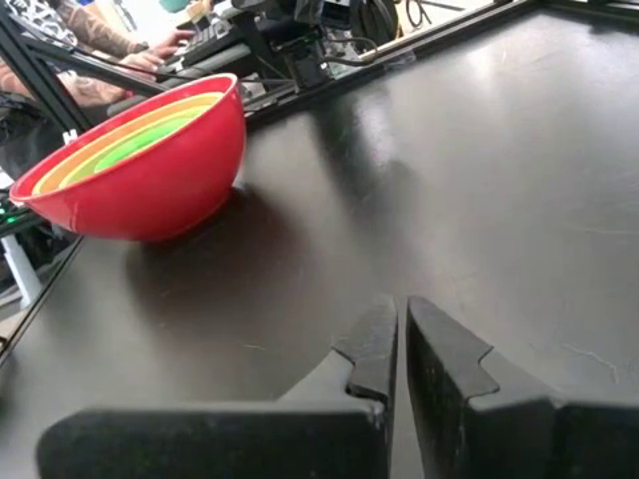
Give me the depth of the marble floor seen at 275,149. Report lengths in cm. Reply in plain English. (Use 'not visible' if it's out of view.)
not visible

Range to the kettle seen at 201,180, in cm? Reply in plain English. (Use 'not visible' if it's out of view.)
not visible

From this vantage point, how far off is the large red bowl seen at 144,165, in cm? Reply in plain English. (Use 'not visible' if it's out of view.)
By my estimate, the large red bowl seen at 144,165 is 38.5 centimeters from the camera.

